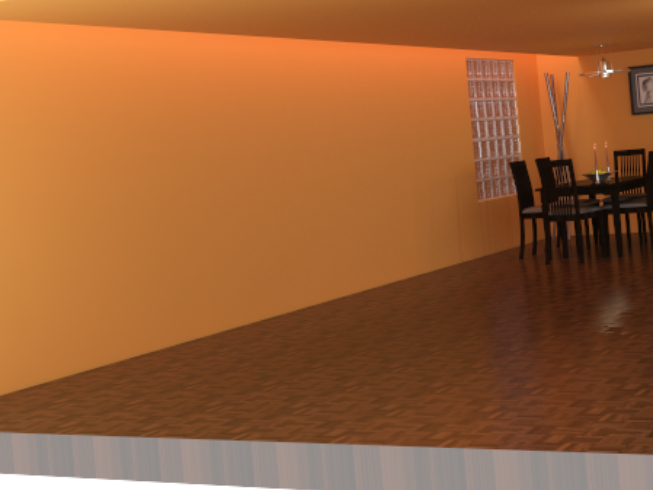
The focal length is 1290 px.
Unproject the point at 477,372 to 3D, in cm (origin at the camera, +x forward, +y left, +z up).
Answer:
(561, -66, -55)

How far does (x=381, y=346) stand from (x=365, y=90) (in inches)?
128

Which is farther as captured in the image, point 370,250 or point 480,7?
point 370,250

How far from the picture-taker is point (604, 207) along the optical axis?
1006 cm

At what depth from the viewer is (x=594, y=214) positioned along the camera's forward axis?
9.91 m

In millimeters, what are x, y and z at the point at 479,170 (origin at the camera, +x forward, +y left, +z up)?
(11130, -1326, 643)

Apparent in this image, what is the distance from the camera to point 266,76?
829 cm

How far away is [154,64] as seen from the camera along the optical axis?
7.31 m

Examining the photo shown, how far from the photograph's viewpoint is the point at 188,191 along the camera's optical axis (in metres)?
7.54

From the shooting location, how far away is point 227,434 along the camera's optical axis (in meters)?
4.87

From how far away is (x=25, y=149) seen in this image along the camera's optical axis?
642 cm

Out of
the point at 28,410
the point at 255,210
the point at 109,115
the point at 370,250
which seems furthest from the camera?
the point at 370,250

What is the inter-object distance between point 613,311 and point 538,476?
305 centimetres

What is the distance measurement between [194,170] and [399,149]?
2.62m

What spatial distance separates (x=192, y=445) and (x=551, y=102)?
7884 mm

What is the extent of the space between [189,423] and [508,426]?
131 cm

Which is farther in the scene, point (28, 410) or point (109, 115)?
point (109, 115)

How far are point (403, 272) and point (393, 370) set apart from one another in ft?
12.9

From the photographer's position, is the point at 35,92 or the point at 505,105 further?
the point at 505,105

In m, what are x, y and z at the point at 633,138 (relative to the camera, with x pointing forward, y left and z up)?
(11.98, -2.89, 1.00)

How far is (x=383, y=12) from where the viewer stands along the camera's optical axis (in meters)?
6.68

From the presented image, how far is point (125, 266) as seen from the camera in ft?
23.1

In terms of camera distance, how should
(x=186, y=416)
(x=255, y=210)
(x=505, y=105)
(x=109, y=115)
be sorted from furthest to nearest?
(x=505, y=105) → (x=255, y=210) → (x=109, y=115) → (x=186, y=416)
